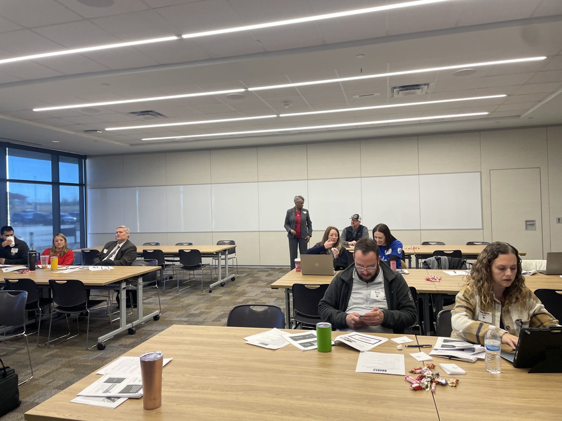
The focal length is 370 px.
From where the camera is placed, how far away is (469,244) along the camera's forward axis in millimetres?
7203

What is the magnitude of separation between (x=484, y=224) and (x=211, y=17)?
8007mm

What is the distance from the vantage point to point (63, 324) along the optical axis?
17.4 ft

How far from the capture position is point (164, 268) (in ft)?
26.0

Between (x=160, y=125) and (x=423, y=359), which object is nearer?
(x=423, y=359)

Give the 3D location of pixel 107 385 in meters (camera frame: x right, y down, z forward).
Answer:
(-0.76, 0.77, 1.62)

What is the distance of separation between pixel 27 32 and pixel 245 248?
23.9 feet

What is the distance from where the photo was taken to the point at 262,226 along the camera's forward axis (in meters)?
10.2

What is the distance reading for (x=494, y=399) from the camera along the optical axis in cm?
142

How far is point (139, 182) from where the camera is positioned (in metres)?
11.0

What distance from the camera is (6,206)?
9.03 metres

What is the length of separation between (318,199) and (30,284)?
6861 millimetres

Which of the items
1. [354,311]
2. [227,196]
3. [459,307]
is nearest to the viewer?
[459,307]

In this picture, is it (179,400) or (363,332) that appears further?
(363,332)

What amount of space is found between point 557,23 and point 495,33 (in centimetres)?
56

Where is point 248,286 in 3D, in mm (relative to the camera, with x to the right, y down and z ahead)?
(-676, 1580, 7641)

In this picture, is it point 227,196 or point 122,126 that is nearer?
point 122,126

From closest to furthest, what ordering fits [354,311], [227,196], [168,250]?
[354,311] < [168,250] < [227,196]

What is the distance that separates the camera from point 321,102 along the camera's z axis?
21.3ft

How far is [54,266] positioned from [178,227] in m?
5.51

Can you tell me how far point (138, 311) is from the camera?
5.04 metres

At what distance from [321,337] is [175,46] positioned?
3747 mm

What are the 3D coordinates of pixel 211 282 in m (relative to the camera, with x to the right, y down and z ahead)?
(-1.54, 1.61, 8.16)
